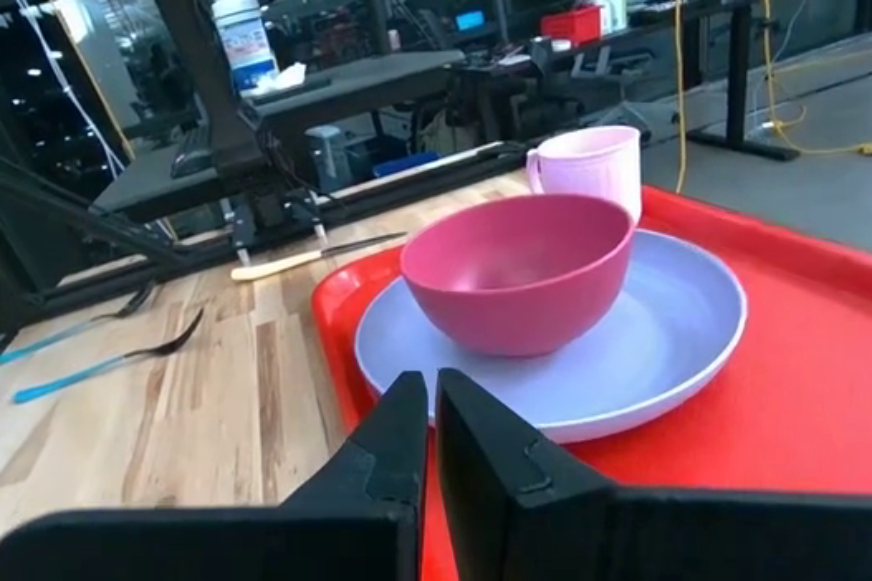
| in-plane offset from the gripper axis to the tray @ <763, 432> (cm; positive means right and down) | [+18.8, +10.4] |
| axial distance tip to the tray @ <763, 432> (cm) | 13.6 |
